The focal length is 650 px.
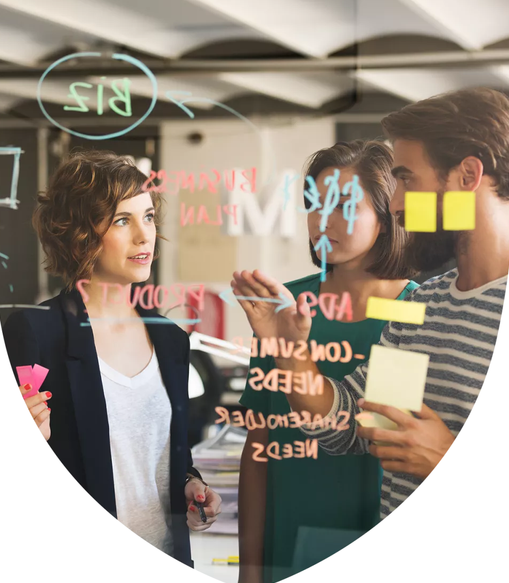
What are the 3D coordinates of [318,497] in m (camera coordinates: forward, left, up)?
(1.39, -0.14, -0.44)

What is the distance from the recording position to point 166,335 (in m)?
1.43

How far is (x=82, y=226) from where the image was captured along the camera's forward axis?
142 cm

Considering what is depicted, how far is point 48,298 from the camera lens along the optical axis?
4.76ft

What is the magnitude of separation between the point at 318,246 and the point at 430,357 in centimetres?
32

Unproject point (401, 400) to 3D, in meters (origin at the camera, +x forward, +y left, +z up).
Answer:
(1.34, -0.30, -0.22)

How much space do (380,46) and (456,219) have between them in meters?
0.38

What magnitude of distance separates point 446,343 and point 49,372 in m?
0.86

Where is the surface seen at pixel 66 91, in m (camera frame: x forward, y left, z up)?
(1.42, 0.41, 0.44)

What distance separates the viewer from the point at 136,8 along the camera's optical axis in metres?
1.39

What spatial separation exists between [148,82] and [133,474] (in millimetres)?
855

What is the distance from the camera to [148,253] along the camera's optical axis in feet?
4.61

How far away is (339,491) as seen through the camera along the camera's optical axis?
1.39m

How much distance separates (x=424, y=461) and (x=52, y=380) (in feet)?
2.69

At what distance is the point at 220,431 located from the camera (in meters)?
1.42

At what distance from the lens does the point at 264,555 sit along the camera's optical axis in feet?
4.66

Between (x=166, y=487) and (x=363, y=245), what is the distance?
69cm

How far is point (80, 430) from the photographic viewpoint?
1.46 m
